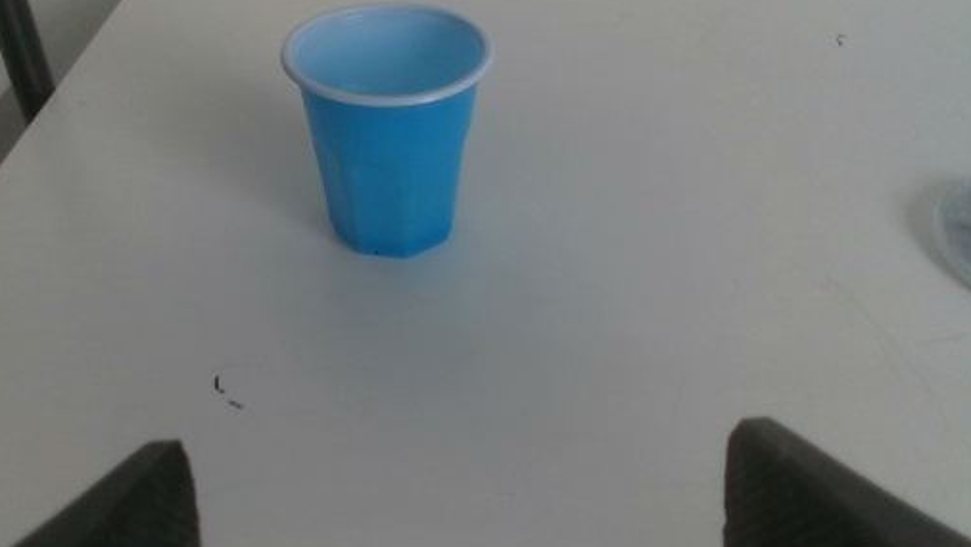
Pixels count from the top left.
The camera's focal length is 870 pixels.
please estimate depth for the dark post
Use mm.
407 mm
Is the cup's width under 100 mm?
Yep
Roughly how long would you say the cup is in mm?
95 mm
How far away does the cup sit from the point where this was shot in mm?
295 mm
